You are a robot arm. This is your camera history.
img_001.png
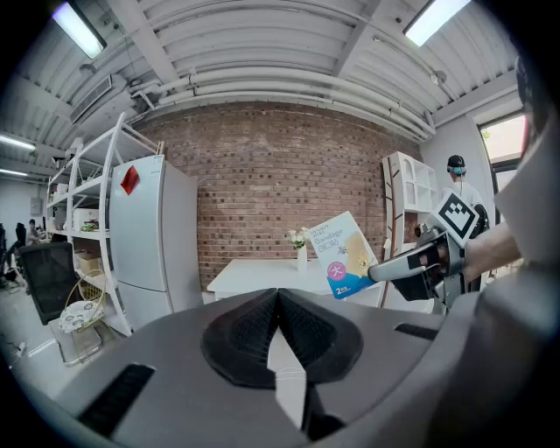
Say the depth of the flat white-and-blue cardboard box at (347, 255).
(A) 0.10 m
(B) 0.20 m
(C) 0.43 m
(B)
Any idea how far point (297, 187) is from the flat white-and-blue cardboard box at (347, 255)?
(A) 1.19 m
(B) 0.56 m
(A)
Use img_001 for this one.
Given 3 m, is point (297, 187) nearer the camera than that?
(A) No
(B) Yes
(B)
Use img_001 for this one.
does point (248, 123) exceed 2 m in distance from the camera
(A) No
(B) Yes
(A)
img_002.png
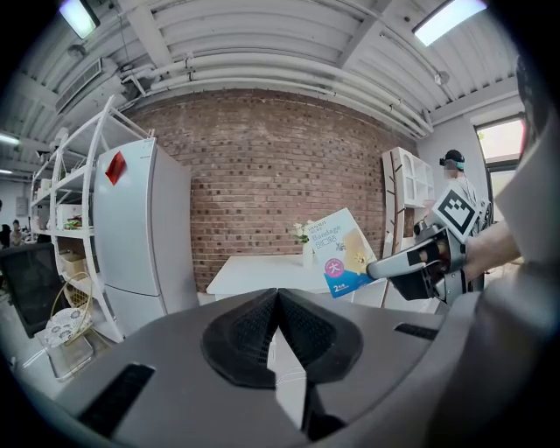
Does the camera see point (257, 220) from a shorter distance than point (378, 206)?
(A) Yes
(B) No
(A)
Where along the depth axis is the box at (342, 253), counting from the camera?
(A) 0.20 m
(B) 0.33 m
(A)
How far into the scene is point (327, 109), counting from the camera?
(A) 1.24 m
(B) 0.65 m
(A)
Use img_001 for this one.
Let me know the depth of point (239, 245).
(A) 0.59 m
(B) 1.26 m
(B)
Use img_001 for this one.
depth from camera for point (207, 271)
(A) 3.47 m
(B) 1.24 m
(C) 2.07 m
(B)
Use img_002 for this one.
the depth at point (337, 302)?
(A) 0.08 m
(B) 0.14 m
(A)
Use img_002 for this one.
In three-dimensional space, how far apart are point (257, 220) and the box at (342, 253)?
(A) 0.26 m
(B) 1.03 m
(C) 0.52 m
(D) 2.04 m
(B)
